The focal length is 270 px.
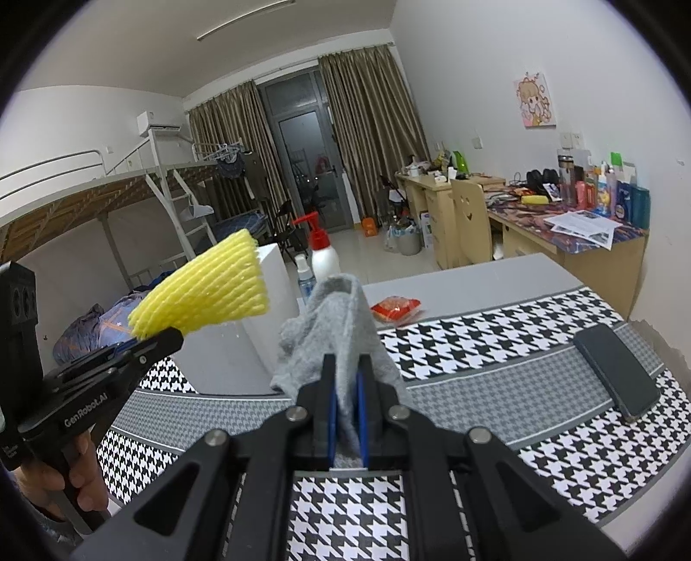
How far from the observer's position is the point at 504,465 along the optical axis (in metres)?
0.05

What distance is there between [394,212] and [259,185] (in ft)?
6.13

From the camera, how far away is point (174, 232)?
9.163 ft

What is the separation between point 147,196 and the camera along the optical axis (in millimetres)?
2170

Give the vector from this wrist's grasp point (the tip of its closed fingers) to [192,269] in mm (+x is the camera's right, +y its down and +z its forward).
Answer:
(-109, -53, 33)

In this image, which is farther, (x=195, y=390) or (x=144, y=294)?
(x=144, y=294)

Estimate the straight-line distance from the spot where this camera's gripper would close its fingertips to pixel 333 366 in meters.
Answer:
0.03

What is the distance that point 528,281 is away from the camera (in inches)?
16.52

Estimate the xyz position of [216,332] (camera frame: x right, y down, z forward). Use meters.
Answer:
(-0.157, 0.047, 0.292)

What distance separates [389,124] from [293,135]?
56.09 inches

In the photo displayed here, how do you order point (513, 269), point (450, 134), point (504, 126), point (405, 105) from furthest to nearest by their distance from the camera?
point (405, 105) → point (450, 134) → point (504, 126) → point (513, 269)

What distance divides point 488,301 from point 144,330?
0.47m

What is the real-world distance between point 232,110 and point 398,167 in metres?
2.64

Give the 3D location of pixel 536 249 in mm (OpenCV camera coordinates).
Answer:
(578, -135, 647)

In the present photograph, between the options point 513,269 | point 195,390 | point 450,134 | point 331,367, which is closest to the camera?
point 331,367

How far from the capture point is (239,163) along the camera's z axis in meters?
2.61

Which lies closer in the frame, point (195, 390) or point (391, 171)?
point (195, 390)

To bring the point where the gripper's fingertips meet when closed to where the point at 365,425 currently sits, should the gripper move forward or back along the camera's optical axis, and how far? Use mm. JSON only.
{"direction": "back", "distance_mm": 58}

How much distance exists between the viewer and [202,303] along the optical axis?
0.16 m

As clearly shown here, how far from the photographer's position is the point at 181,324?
164 millimetres

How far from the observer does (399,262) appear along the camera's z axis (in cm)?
248.6

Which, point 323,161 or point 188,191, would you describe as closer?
point 188,191

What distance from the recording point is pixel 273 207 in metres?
3.68

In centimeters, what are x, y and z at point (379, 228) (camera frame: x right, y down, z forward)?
(46.5, -90.5, 357.4)

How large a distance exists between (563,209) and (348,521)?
1.12m

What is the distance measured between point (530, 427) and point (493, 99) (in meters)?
1.96

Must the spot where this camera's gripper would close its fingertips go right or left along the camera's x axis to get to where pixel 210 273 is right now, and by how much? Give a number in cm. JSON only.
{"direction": "left", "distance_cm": 9.2}
